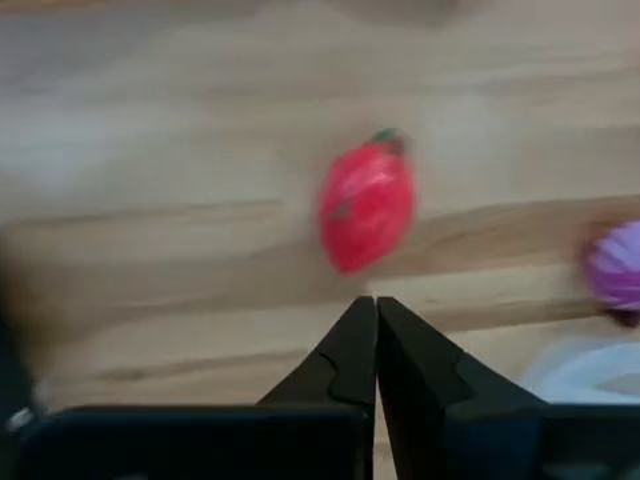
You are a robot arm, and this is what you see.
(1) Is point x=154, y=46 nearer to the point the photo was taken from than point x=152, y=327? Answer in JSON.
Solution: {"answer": true}
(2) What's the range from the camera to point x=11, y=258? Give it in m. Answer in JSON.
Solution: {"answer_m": 0.24}
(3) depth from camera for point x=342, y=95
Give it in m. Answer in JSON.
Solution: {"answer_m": 0.23}
